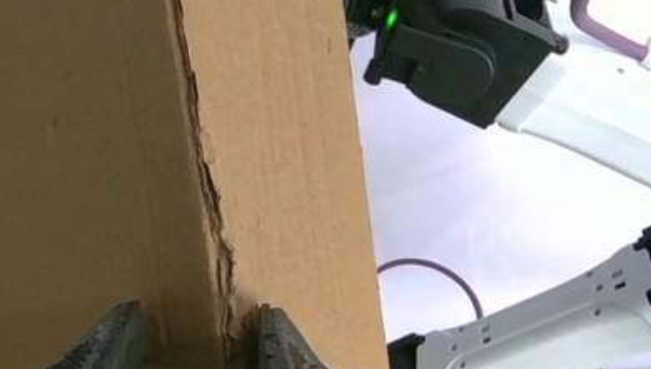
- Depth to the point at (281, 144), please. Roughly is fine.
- 17 cm
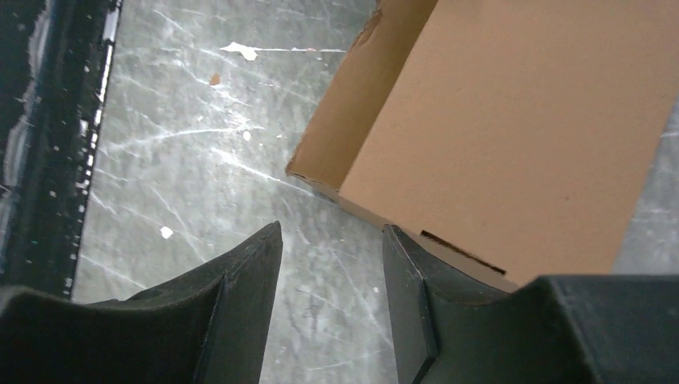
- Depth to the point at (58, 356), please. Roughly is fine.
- 4 cm
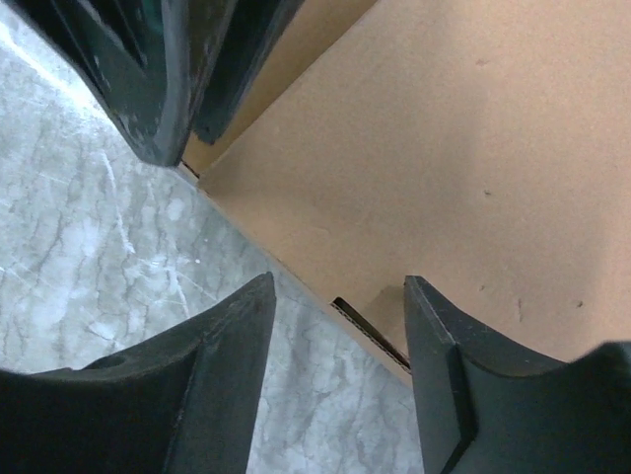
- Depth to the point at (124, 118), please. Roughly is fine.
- 11 cm
